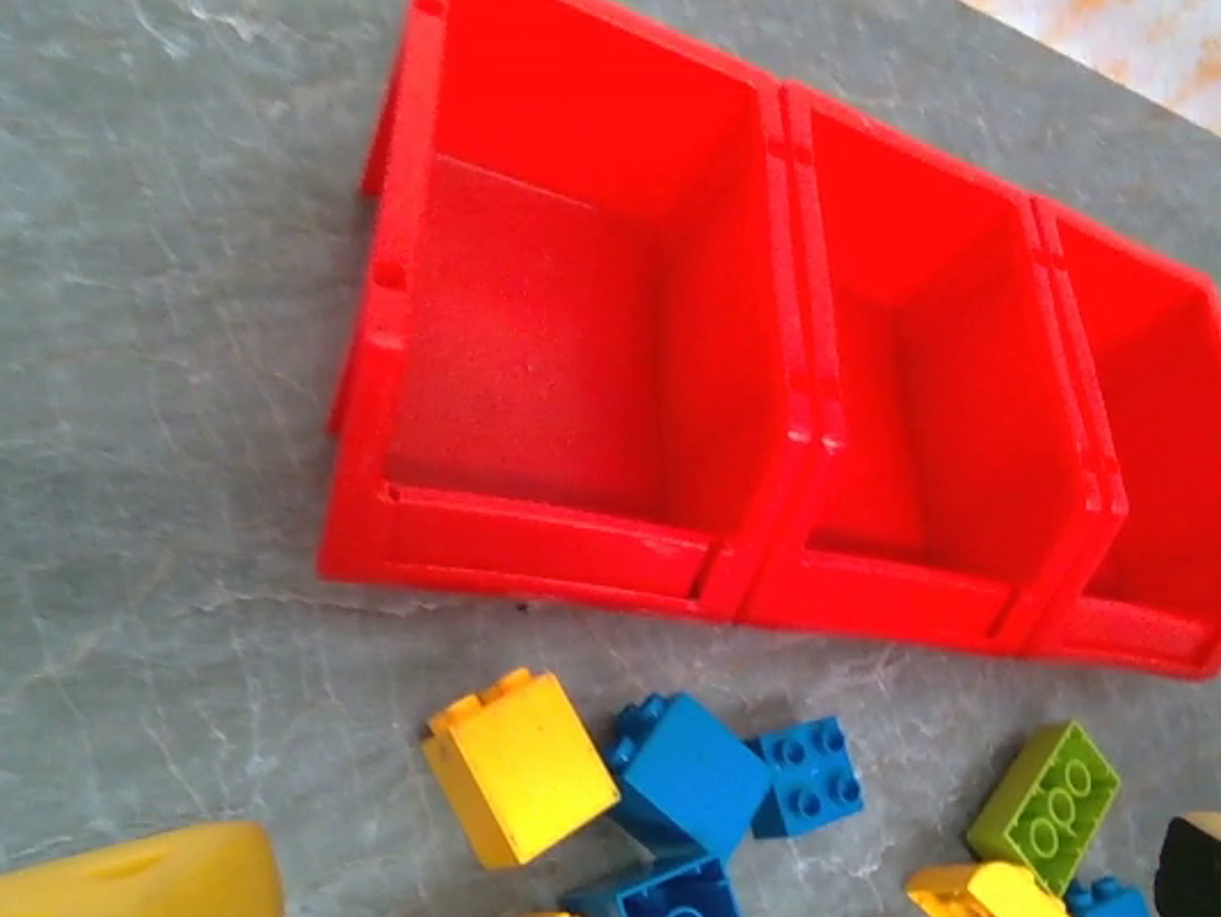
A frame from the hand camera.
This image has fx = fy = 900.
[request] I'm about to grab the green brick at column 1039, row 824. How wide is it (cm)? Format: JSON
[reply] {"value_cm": 3.9}
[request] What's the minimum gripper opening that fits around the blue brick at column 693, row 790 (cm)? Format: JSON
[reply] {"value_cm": 4.7}
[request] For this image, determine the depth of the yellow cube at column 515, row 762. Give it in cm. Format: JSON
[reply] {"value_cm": 22.7}
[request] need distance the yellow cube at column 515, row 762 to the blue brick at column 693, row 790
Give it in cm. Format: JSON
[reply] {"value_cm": 5.2}
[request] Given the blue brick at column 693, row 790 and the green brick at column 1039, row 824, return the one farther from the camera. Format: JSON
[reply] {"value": "green brick"}
